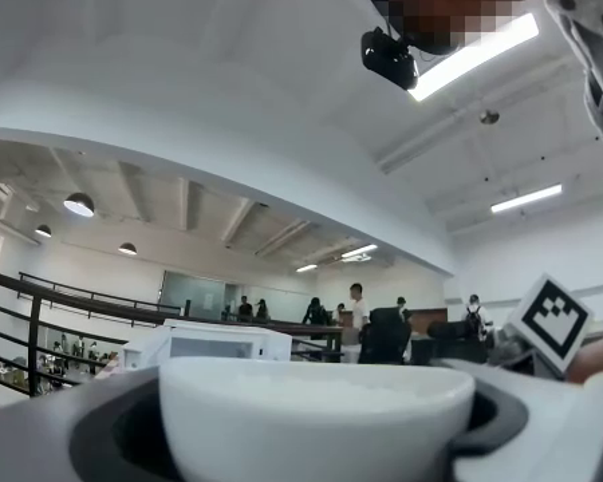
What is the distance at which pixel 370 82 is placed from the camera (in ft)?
6.665

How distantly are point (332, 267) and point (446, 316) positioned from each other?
309.9 cm

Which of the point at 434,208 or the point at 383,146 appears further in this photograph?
the point at 434,208

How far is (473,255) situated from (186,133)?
536.9 centimetres

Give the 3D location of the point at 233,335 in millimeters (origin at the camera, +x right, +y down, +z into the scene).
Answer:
(-236, 322, 632)

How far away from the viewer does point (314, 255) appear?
5354mm

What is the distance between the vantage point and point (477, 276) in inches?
134.87

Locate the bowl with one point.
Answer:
(312, 446)

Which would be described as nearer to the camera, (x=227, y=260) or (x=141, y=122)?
(x=141, y=122)

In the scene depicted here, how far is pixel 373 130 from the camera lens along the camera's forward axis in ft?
8.752

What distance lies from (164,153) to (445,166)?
3761mm

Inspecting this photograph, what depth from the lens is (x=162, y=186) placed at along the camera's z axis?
391.1 centimetres

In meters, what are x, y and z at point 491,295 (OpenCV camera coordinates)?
(3.858, 1.007, 3.078)

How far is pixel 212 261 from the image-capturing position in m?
5.433

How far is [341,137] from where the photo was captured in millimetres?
2750

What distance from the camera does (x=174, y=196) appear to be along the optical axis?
4.246 meters

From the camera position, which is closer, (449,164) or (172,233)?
(449,164)

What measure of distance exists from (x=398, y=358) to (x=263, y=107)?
2.860m
